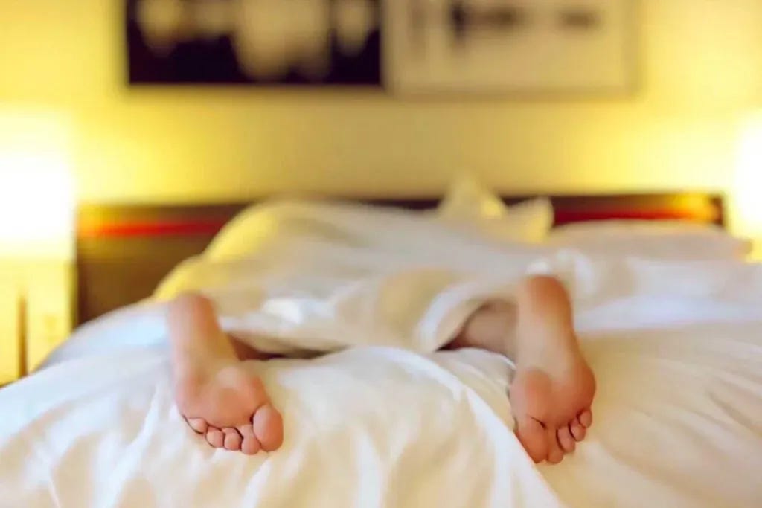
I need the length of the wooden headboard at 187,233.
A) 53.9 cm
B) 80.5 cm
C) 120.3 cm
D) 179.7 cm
D)
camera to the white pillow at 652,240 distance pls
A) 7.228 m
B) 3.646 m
B)
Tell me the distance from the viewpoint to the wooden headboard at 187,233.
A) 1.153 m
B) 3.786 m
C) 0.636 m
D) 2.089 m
B)
